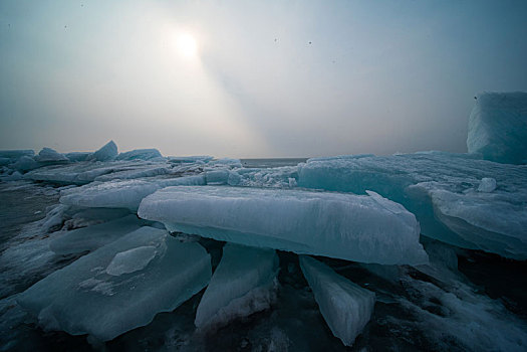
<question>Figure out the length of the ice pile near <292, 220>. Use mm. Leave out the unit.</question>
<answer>1569</answer>
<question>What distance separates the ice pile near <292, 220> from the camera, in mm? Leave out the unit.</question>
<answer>1210</answer>
